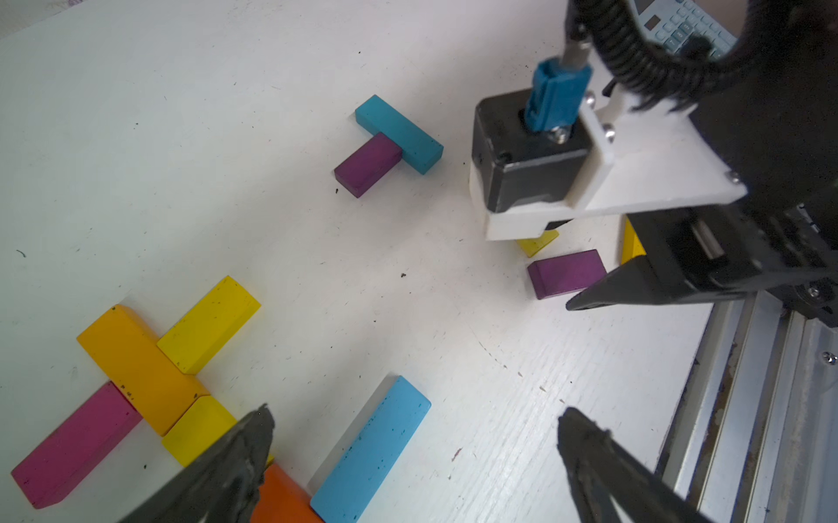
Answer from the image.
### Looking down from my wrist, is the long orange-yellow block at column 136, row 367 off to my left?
yes

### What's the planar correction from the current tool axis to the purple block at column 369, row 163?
To line the gripper up with the purple block at column 369, row 163 in its own frame, it should move 4.0 cm to the left and 3.9 cm up.

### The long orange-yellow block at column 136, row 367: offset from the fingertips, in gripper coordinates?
In the end effector's own frame, reaching the long orange-yellow block at column 136, row 367 takes a move of 18.3 cm to the left, 6.0 cm down and 8.0 cm forward.

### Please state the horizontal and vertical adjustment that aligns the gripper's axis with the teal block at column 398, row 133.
The alignment correction needed for the teal block at column 398, row 133 in gripper coordinates is 1.5 cm to the left and 6.1 cm up.

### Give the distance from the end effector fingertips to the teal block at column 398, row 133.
The straight-line distance between the gripper tips and the teal block at column 398, row 133 is 24.5 cm.

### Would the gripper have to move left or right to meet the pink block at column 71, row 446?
In this image, the pink block at column 71, row 446 sits on the gripper's left.

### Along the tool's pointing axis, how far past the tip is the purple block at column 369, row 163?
Ignoring sideways offset, the purple block at column 369, row 163 is ahead of the fingertips along the gripper's axis by 21.0 cm.

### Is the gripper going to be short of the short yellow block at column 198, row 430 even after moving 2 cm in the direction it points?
yes

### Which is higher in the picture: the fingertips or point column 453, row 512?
The fingertips are higher in the picture.

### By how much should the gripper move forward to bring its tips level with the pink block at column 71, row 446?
Only counting the approach direction, the pink block at column 71, row 446 is forward of the fingertip plane by 4.6 cm.

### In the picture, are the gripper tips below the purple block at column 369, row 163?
Yes.

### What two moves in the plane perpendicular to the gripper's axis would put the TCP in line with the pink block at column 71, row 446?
To center the pink block at column 71, row 446 on the tool axis, the gripper moves 20.5 cm to the left and 8.6 cm down.

